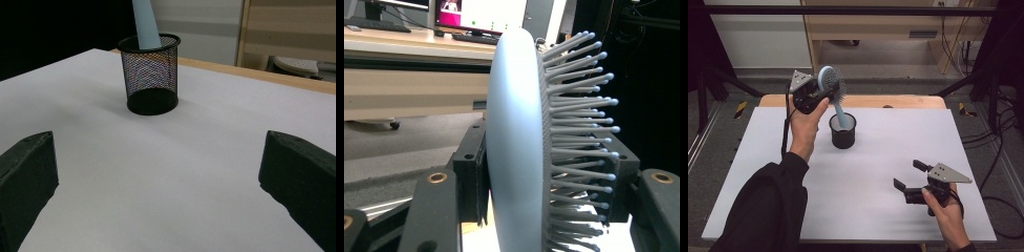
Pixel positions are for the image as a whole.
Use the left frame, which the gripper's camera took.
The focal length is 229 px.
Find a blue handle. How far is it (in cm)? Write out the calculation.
Location: (146, 23)
Edge pixels: (135, 25), (156, 22)
Size in the image = √((156 - 135)² + (25 - 22)²) = 21 px
Physical size ≈ 2.9 cm
Depth = focal length × physical size / size in the image = 229 × 2.9 / 21 = 31.6 cm
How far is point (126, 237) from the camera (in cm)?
18.5
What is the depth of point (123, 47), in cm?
30.5
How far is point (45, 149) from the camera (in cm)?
8.1
